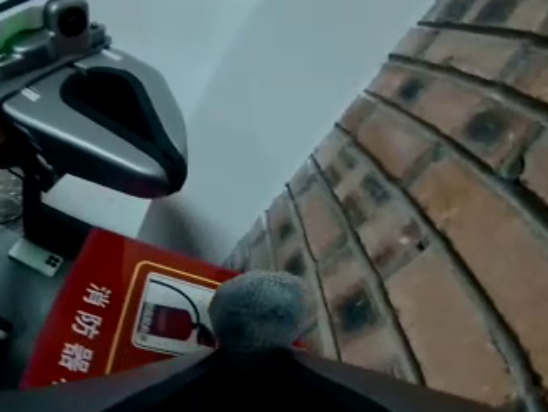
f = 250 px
[INFO] the grey fuzzy cloth located at (258, 308) width, estimated (millimetres): 44
[INFO] the grey fuzzy cloth located at (258, 308) camera distance (millimetres): 100
